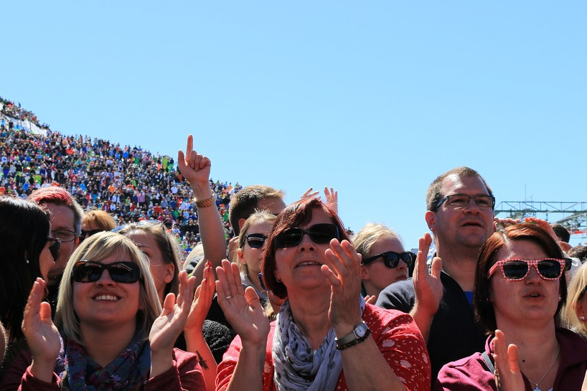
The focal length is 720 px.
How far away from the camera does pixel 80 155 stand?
146ft

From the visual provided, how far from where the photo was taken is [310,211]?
10.3ft

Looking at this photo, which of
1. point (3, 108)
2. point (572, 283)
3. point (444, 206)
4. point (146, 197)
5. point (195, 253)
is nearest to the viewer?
point (572, 283)

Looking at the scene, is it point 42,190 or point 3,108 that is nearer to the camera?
point 42,190

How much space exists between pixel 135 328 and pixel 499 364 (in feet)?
5.25

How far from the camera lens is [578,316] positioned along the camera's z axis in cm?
362

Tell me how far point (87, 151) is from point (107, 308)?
4507cm

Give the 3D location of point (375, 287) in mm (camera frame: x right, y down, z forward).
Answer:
(570, 637, 4967)

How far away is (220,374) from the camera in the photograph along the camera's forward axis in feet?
9.88

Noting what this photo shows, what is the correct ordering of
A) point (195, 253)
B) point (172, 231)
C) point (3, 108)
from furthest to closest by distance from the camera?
point (3, 108) → point (172, 231) → point (195, 253)

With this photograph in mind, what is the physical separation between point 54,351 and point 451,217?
2630mm

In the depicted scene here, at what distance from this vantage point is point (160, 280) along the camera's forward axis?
170 inches

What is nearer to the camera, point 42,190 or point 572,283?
point 572,283

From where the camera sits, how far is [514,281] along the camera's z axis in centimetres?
304

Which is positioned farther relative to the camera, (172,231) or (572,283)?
(172,231)

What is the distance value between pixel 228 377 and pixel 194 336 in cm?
52

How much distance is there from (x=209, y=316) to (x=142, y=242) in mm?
609

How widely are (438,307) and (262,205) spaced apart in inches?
81.7

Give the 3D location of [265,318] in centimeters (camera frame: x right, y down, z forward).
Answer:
(-11, 49, 287)

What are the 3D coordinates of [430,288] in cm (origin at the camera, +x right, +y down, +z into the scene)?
(66, 44, 342)

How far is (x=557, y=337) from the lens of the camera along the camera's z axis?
302 cm

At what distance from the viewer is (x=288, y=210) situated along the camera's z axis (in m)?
3.18

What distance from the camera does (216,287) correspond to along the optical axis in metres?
2.91
